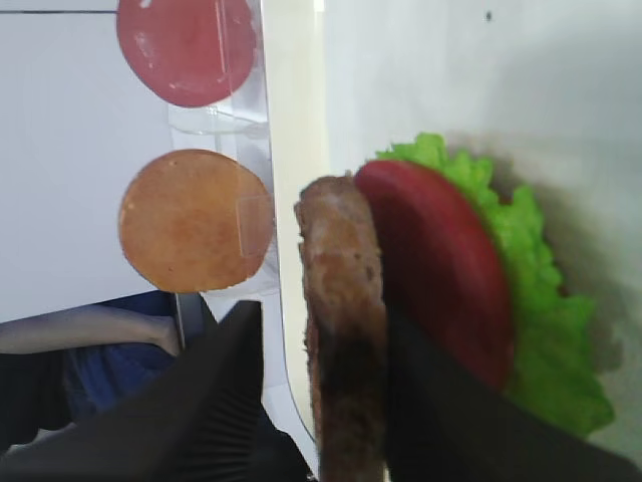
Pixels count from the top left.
closer to viewer pixel (151, 216) vs pixel (471, 291)	pixel (471, 291)
depth gap pixel (23, 356) vs pixel (414, 435)	0.688 metres
pixel (460, 142) depth	0.152 metres
pixel (460, 142) distance from pixel (626, 329)	0.069 metres
